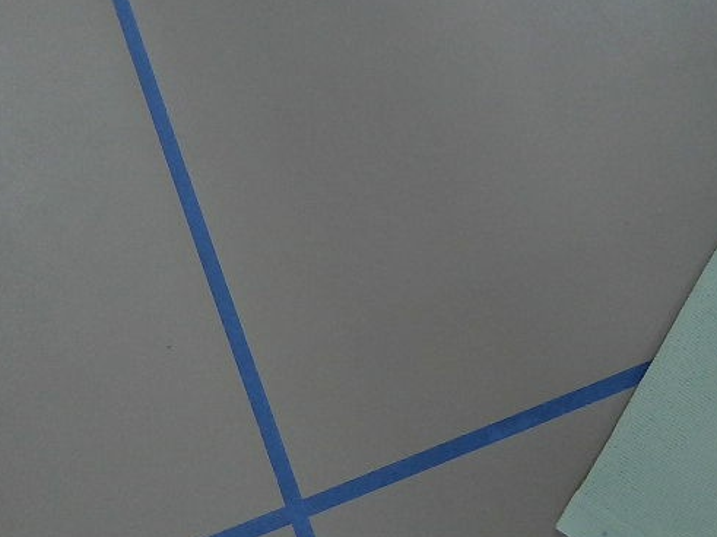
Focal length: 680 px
From where this photo was taken, how far away is the spot at pixel 491,245?
Answer: 15.6 inches.
From the camera, how far is the spot at pixel 310,146?
Answer: 16.3 inches.
depth of the spot at pixel 421,329
Answer: 15.5 inches.
How far does the camera sit from the spot at pixel 384,40?
Answer: 16.5 inches.
